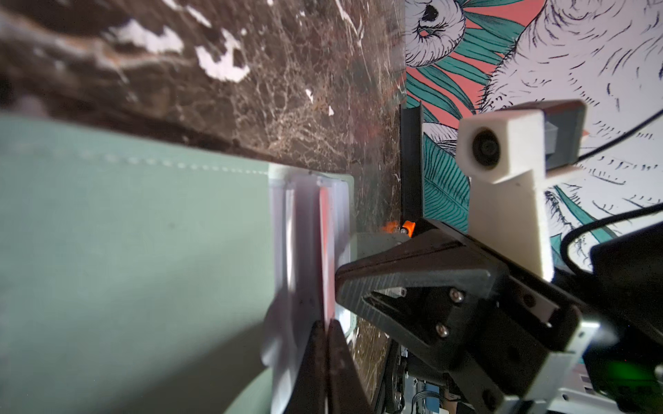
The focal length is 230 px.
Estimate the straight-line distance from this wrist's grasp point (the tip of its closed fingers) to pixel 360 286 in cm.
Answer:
3.7

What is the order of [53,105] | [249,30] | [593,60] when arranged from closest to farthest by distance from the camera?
[53,105], [249,30], [593,60]

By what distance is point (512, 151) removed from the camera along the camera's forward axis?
11.0 centimetres

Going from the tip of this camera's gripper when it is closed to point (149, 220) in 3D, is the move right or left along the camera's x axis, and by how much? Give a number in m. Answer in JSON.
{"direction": "left", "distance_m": 0.037}

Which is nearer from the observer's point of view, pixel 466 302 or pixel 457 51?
pixel 466 302

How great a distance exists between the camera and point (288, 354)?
98mm

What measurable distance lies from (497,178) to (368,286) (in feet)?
0.279

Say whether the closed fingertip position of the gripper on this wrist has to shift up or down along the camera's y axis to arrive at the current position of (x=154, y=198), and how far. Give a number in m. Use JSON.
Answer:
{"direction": "up", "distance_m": 0.051}

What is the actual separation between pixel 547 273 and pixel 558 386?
0.047 m

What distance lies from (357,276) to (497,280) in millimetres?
71

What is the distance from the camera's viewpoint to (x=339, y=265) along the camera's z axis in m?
0.143

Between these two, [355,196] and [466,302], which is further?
[355,196]

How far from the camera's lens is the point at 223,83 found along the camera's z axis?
0.244 feet

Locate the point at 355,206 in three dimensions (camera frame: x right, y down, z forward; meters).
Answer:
(0.026, 0.005, 0.197)

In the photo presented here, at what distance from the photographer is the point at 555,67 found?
1.665ft

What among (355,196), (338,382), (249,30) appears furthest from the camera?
(355,196)

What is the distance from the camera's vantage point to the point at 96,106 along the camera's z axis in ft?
0.151

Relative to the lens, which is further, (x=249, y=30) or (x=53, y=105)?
(x=249, y=30)

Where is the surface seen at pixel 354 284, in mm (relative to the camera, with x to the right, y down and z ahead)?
(16, 42, 124)

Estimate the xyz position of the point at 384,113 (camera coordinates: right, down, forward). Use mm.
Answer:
(80, -110, 314)

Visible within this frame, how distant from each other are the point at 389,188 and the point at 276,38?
27.5cm

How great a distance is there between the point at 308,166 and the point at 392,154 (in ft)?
0.908

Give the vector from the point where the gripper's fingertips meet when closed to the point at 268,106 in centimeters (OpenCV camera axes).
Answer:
(-2.2, -8.6, 0.0)

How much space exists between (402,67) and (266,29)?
0.496 m

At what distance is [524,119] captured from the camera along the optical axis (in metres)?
0.105

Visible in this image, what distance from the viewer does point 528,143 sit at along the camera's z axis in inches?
4.22

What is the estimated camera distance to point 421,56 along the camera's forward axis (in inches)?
24.40
